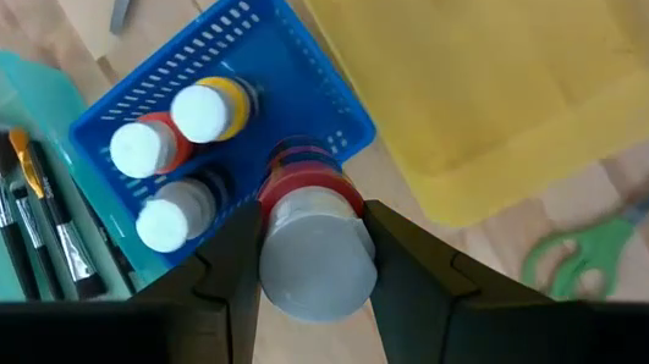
Picture-wise, is the blue basket at [247, 40] up or down from the white cap at [142, 139]?
Answer:
up
For the blue basket at [247, 40] to end up at the white cap at [142, 139], does it shift right or left?
Answer:
left
For grasp planning: is the width of the white cap at [142, 139] less than 0.5 inches? (yes/no)
Answer:
no
Looking at the blue basket at [247, 40], would the white cap at [142, 139] have to come closer to the camera or go farther from it to end up there?
Answer:
farther
